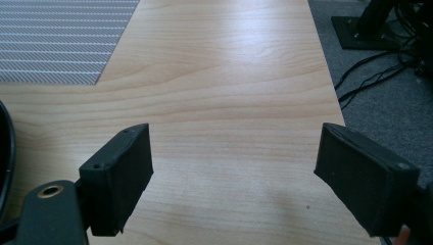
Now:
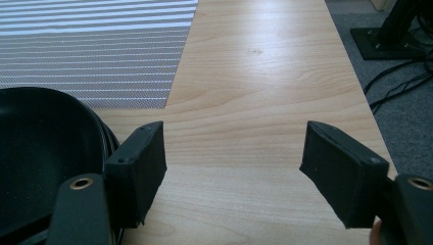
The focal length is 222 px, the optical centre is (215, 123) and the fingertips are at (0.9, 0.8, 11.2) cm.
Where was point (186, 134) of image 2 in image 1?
[117, 116]
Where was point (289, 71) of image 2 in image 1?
[249, 47]
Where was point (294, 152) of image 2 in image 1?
[244, 141]
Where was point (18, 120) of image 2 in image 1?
out of view
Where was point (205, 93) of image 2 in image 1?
[148, 68]
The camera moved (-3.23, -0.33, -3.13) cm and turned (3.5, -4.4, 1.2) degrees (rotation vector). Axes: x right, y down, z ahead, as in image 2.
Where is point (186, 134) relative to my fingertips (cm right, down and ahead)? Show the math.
In image 1: (117, 116)
Lens distortion: small
With the camera's turn undone = (117, 116) rotated by (-3.5, 4.4, -1.2) degrees = (137, 131)
Shift in x = 137 - 186 = -49 px
Pixels from centre = 137 - 215 = -78 px
Depth = (focal length · move right - pixels from centre · move ahead) / shift = (222 · (-3.23) - (-78) · (-3.13)) / (-49) = (-717.06 - 244.14) / (-49) = -961.2 / (-49) = 19.6 cm
Right of the camera = (x - centre x) · depth / focal length = (186 - 215) · 19.6 / 222 = -2.6 cm
Down from the camera = (y - centre y) · depth / focal length = (134 - 123) · 19.6 / 222 = 1.0 cm
Offset = (right, down, depth) - fingertips = (-2.6, 1.0, 19.6) - (0.9, 0.8, 11.2) = (-3.5, 0.2, 8.4) cm
Between the fingers? no
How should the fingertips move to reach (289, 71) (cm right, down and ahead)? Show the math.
In image 1: (249, 47)
Lens distortion: small
With the camera's turn undone = (249, 47) rotated by (-3.5, 4.4, -1.2) degrees = (264, 60)
Shift in x = 264 - 289 = -25 px
Pixels from centre = 264 - 215 = 49 px
Depth = (focal length · move right - pixels from centre · move ahead) / shift = (222 · (-3.23) - 49 · (-3.13)) / (-25) = (-717.06 - (-153.37)) / (-25) = -563.69 / (-25) = 22.5 cm
Right of the camera = (x - centre x) · depth / focal length = (289 - 215) · 22.5 / 222 = 7.5 cm
Down from the camera = (y - centre y) · depth / focal length = (71 - 123) · 22.5 / 222 = -5.3 cm
Offset = (right, down, depth) - fingertips = (7.5, -5.3, 22.5) - (0.9, 0.8, 11.2) = (6.6, -6.1, 11.3) cm
Between the fingers? no
